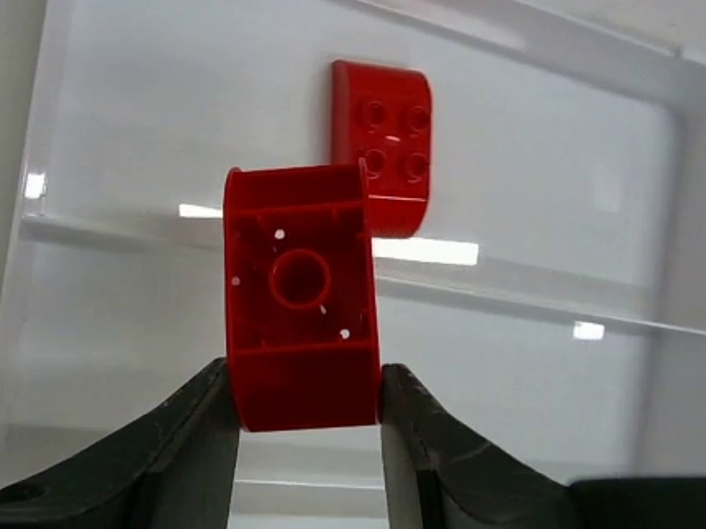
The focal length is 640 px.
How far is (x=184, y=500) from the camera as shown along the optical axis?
3.51 inches

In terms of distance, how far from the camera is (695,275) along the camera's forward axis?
0.899 feet

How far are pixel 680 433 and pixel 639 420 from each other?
20 mm

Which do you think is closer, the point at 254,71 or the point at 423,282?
the point at 254,71

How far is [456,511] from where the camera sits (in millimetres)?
63

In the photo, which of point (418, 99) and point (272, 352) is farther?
point (418, 99)

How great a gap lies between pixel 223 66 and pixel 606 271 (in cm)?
17.8

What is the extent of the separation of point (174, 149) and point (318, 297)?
0.107m

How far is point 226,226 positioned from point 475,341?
14.6 centimetres

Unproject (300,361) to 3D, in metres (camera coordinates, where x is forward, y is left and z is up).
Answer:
(0.133, 0.011, -0.020)

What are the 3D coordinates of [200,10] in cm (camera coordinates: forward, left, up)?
(21.9, 5.1, 8.5)

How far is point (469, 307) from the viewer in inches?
10.00

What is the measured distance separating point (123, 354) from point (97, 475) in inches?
5.35

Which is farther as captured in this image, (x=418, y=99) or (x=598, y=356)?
(x=598, y=356)

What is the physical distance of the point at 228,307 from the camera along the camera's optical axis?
13.6 centimetres

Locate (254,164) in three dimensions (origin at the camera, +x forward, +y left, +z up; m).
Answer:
(0.225, 0.034, 0.034)

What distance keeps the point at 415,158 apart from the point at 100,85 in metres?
0.106

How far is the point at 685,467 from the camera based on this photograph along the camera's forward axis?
0.261 metres

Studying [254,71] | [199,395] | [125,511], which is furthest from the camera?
[254,71]

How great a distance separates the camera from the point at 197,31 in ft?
0.717

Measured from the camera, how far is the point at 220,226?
0.721 feet

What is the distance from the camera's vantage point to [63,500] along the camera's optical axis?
0.069 m

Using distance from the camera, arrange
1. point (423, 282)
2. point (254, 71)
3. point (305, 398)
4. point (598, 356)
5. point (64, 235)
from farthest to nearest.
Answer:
point (598, 356)
point (423, 282)
point (254, 71)
point (64, 235)
point (305, 398)
